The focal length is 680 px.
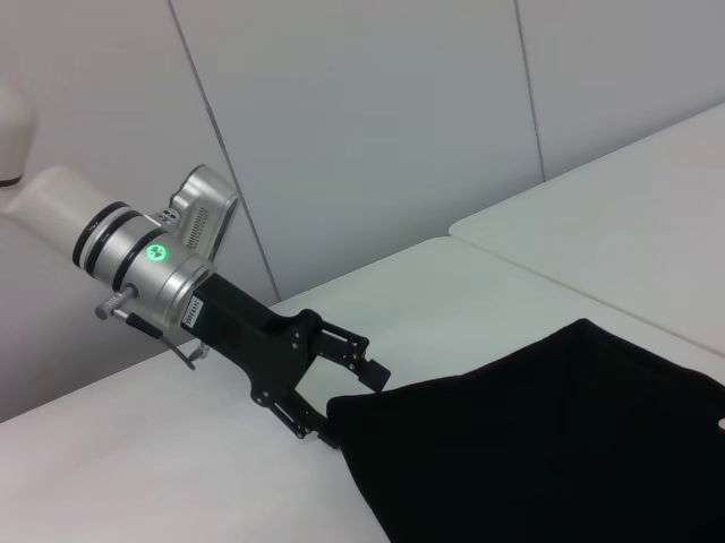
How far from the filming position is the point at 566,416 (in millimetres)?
482

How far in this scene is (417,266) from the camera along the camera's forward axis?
789 mm

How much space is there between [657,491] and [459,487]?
0.12 meters

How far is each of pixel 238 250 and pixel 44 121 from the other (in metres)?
0.25

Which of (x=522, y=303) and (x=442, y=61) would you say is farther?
(x=442, y=61)

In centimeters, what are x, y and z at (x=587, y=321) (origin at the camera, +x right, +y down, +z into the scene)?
(18.4, 4.1, 58.2)

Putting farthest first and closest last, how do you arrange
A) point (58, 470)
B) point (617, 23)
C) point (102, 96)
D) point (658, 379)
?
1. point (617, 23)
2. point (102, 96)
3. point (58, 470)
4. point (658, 379)

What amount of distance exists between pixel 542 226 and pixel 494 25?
0.857 feet

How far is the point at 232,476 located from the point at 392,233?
0.45 meters

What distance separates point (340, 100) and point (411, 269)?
8.69 inches

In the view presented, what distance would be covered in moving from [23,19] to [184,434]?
43.7 centimetres

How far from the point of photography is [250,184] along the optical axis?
0.82 metres

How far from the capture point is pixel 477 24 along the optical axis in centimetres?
83.9

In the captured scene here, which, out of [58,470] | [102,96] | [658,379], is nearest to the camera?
[658,379]

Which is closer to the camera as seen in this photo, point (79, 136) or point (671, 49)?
point (79, 136)

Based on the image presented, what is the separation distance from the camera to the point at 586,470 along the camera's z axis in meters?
0.43

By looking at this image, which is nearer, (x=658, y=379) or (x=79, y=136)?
(x=658, y=379)

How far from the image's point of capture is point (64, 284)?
0.78 m

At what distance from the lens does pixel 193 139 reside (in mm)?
776

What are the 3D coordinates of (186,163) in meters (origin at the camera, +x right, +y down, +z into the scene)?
(-0.208, -0.125, 0.783)

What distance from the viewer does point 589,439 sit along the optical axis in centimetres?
45.6

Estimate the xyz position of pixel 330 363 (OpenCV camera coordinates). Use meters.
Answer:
(-0.037, 0.085, 0.646)

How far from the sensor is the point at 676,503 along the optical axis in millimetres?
393
